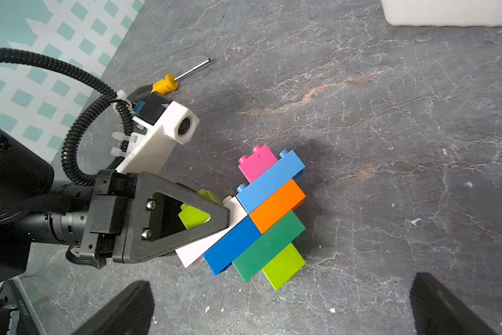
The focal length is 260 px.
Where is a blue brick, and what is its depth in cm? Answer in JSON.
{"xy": [244, 234], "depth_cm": 20.6}
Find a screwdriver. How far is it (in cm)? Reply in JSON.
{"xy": [167, 83], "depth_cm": 43.6}
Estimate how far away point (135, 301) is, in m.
0.09
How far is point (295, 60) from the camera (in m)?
0.34
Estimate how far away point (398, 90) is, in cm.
25.6
